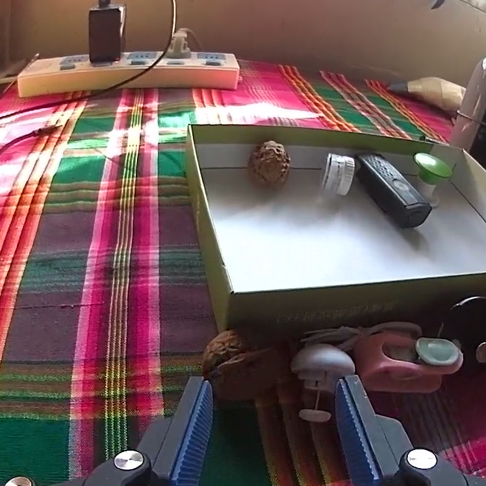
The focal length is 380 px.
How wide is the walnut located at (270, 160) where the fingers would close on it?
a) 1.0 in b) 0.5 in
a
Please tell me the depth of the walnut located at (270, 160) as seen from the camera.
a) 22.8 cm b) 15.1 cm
a
